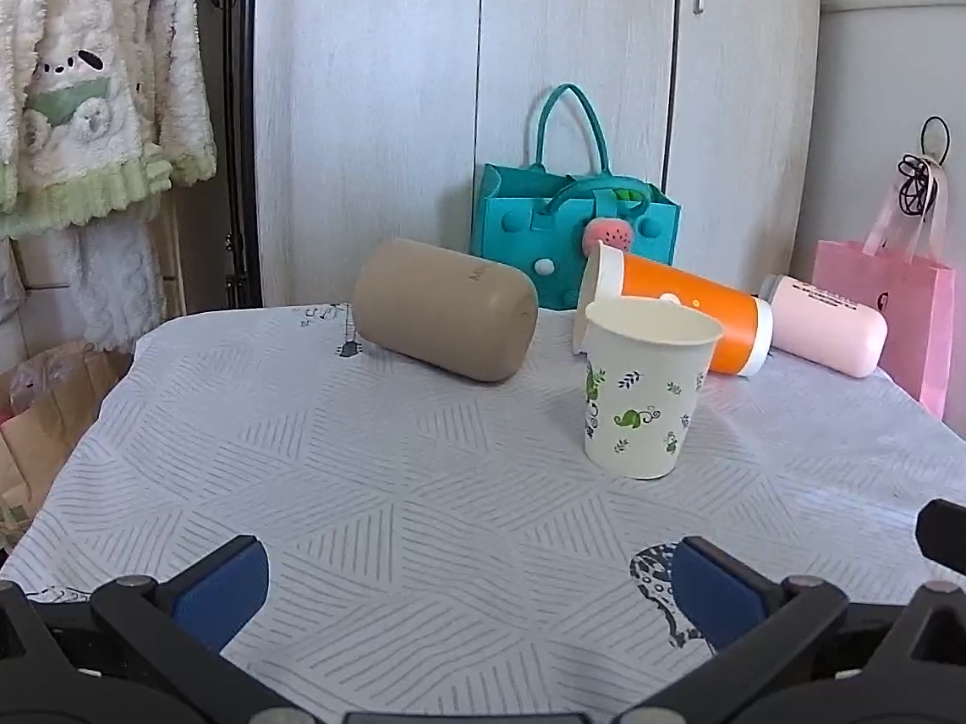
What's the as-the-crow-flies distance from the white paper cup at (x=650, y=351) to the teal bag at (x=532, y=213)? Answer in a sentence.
The vector from the white paper cup at (x=650, y=351) to the teal bag at (x=532, y=213) has a length of 58.5 centimeters.
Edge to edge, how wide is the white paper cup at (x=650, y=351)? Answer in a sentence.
The width across the white paper cup at (x=650, y=351) works out to 5.7 centimeters.
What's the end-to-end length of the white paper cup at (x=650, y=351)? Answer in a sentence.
The real-world length of the white paper cup at (x=650, y=351) comes to approximately 9.6 centimeters.
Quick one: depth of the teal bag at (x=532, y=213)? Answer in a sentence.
The teal bag at (x=532, y=213) lies at roughly 81.9 centimeters from the camera.
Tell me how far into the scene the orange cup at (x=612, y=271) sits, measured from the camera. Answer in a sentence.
The orange cup at (x=612, y=271) has a depth from the camera of 39.9 centimeters.
